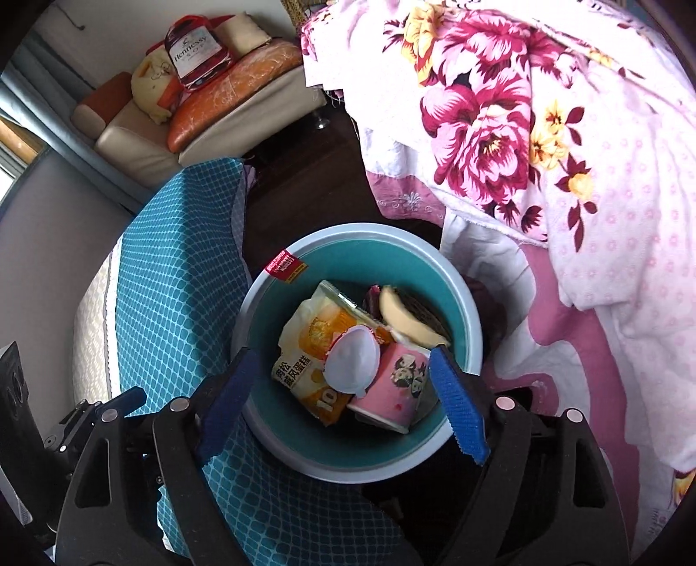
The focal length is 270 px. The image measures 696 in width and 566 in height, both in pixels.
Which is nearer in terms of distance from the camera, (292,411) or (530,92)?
(530,92)

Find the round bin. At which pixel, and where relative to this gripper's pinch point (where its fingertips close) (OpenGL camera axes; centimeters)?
(472,314), offset (9.6, 1.2, -5.5)

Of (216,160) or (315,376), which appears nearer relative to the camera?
(315,376)

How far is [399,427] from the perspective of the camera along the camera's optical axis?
0.763 ft

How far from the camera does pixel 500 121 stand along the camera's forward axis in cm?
13.9

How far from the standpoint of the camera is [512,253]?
0.24 metres

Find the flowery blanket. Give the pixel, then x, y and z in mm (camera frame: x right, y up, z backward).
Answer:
[544,144], at (128, 87, -118)

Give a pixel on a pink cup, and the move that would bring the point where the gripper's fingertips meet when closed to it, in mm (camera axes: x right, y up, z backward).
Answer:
(396, 388), offset (52, -70, -119)

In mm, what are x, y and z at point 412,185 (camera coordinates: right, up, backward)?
(116, 161, -420)

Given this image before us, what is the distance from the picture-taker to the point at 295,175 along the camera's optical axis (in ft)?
3.39

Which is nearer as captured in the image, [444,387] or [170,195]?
[444,387]

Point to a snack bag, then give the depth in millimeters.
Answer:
(305, 344), 286 millimeters

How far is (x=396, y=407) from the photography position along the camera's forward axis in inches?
9.56

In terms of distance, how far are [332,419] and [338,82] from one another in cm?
52.5

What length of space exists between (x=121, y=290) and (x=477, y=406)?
1.495ft

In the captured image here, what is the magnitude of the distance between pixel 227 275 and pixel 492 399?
0.32m

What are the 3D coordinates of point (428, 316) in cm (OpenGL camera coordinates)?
(9.0, -3.8, -27.3)

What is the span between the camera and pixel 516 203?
6.03 inches

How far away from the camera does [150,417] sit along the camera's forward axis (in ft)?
0.21

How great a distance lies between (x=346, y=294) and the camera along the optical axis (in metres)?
0.34

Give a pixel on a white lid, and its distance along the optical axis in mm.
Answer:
(353, 362), 259 mm

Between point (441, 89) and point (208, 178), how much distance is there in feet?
1.25
